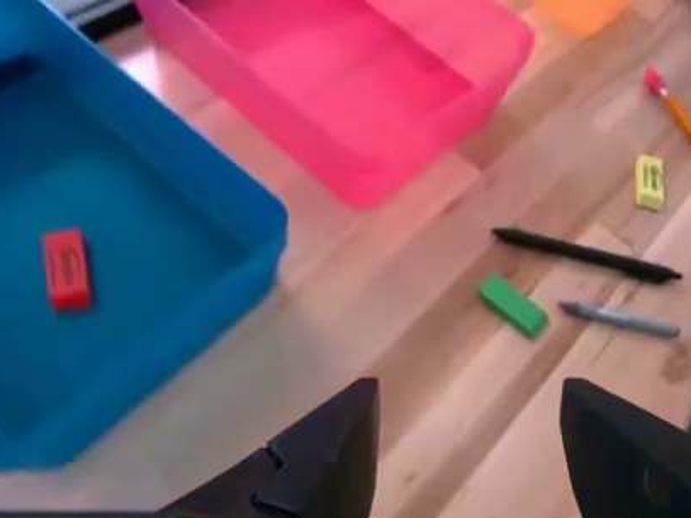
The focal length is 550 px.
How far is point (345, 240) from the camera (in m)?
0.374
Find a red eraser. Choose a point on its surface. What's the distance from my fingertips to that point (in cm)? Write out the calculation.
Where the fingertips would meet: pixel (480, 406), depth ≈ 11.0 cm
Red eraser: pixel (63, 269), depth ≈ 31.8 cm
Forward = object depth − fingertip depth = 31.8 − 11.0 = 20.8 cm
Right of the fingertips ≈ -22.3 cm
Down from the fingertips ≈ -4.3 cm
Distance = √(forward² + right² + down²) = √(20.8² + (-22.3)² + (-4.3)²) = 30.8 cm
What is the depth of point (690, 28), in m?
0.551
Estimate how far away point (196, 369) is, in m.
0.319
